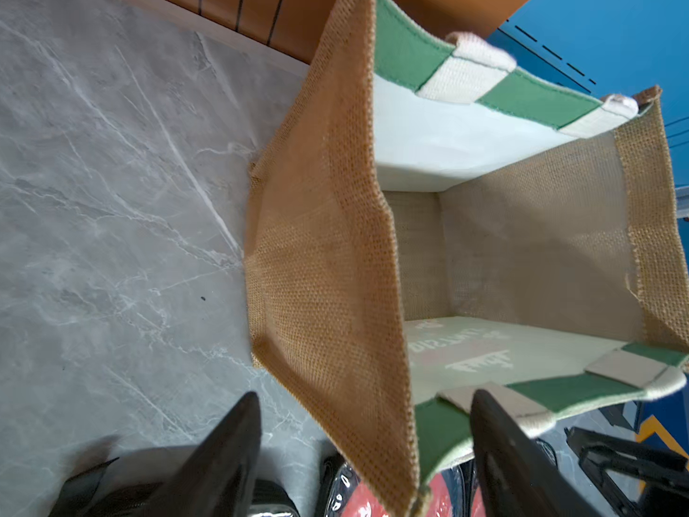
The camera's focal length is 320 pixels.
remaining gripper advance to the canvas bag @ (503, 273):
9 in
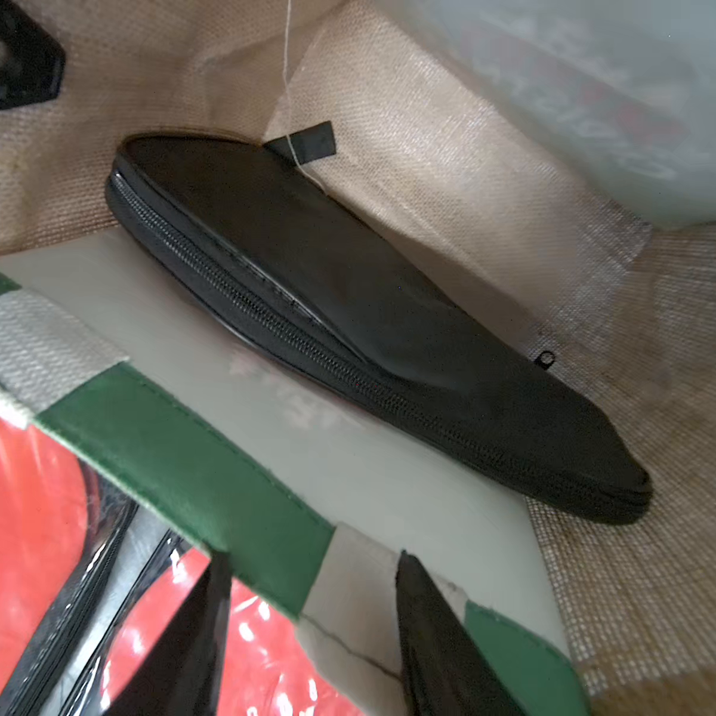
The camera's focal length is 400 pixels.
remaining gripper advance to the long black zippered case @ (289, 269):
3 in
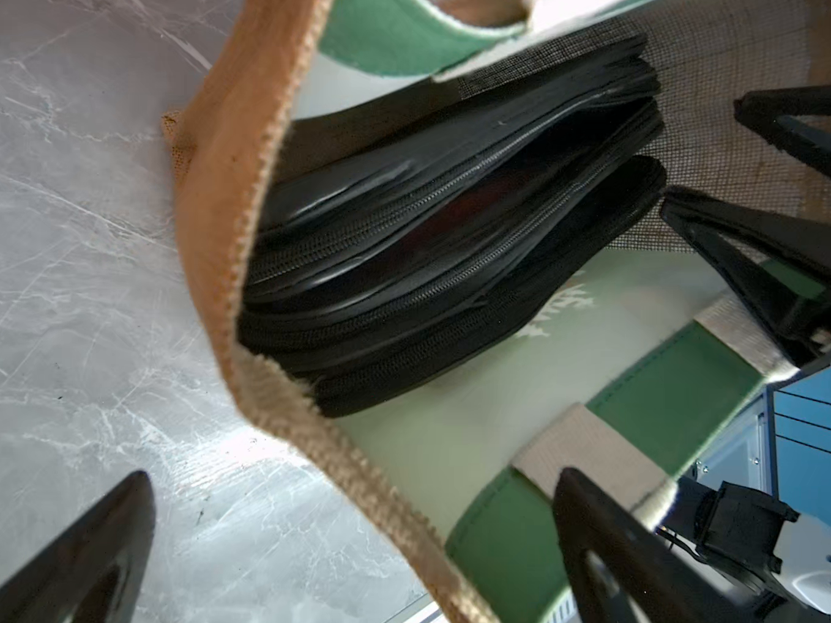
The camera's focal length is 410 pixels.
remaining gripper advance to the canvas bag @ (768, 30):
7 in
